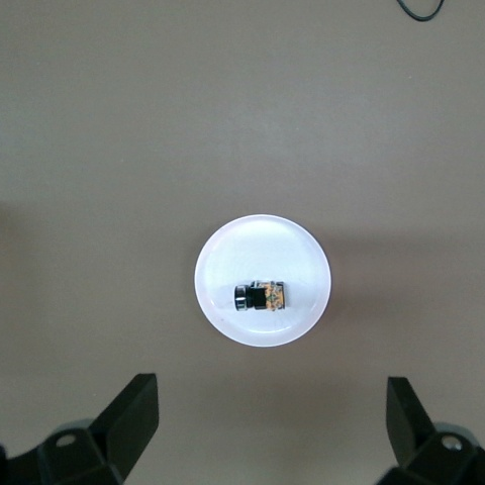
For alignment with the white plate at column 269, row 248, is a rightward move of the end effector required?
No

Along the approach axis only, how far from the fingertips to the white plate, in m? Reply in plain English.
Ignoring sideways offset, the white plate is ahead of the fingertips along the approach axis by 0.380 m.

